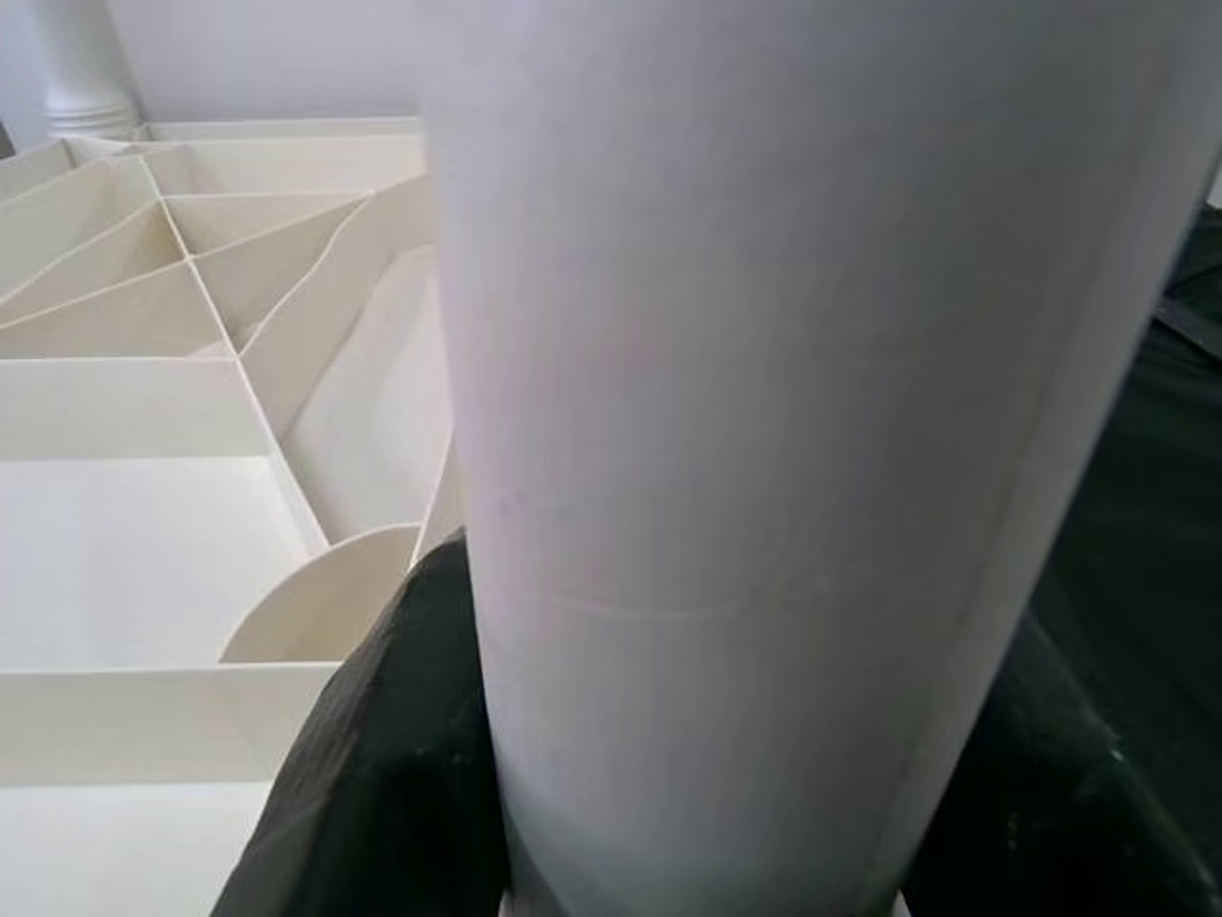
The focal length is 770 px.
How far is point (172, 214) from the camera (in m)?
0.372
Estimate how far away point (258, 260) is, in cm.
31.4
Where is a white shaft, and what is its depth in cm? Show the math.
Position in the image: (83, 62)
Endpoints: (43, 76), (124, 60)
Span in the image = √((124 − 43)² + (76 − 60)²) = 83 px
Real span ≈ 5.2 cm
Distance = focal length × real span ÷ span in the image = 770 × 5.2 ÷ 83 = 48.2 cm
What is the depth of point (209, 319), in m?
0.285
